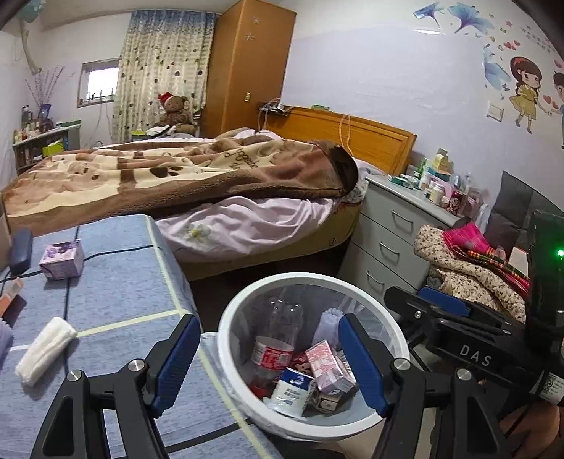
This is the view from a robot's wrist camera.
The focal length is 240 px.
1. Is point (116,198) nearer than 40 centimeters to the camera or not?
no
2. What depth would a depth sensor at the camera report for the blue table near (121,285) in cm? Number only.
25.6
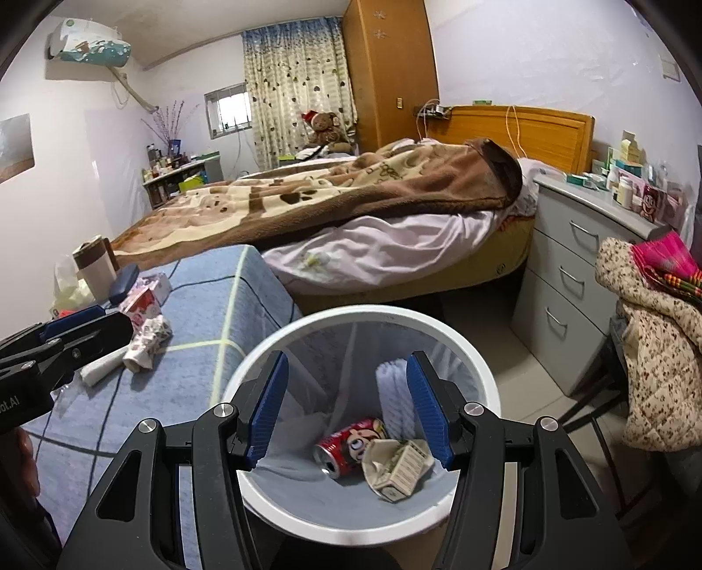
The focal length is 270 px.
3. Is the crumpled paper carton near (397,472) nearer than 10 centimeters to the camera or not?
no
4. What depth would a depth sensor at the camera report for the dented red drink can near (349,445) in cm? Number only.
26.3
